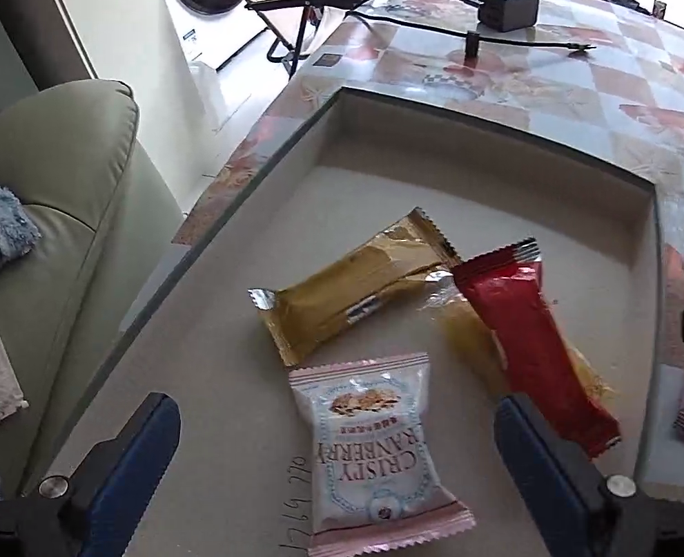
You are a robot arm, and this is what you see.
**Question:** Which is farther out, the spot at (199, 12) or the spot at (605, 17)?
**Answer:** Of the spot at (199, 12) and the spot at (605, 17), the one sitting further away is the spot at (199, 12).

**Question:** I'd like the distance from the camera to the spot at (350, 336).
**Answer:** The camera's distance to the spot at (350, 336) comes out to 7.3 inches.

**Question:** Work out how far the spot at (625, 511) is from the camera's viewpoint.
**Answer:** The picture puts the spot at (625, 511) at a depth of 2.3 inches.

**Question:** i need the depth for the spot at (493, 410)
**Answer:** The distance from the camera to the spot at (493, 410) is 6.4 inches.

**Question:** Is the spot at (188, 364) nearer than 5 inches to the camera or not?
**Answer:** no

**Question:** How far does the camera sit from the spot at (238, 385)?
**Answer:** The camera is separated from the spot at (238, 385) by 7.1 inches.

**Question:** Length of the straight line joining the spot at (625, 511) and the spot at (605, 17)?
**Answer:** The direct distance between the spot at (625, 511) and the spot at (605, 17) works out to 23.2 inches.

